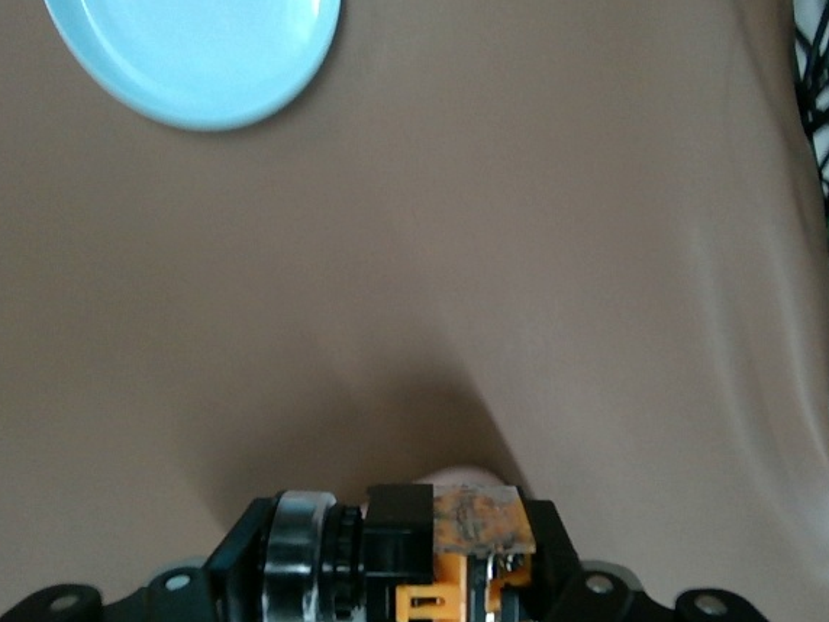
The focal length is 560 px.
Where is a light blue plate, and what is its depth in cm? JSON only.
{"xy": [199, 51], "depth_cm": 36.9}
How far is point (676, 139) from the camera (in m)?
0.415
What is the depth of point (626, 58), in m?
0.395
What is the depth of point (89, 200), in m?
0.399
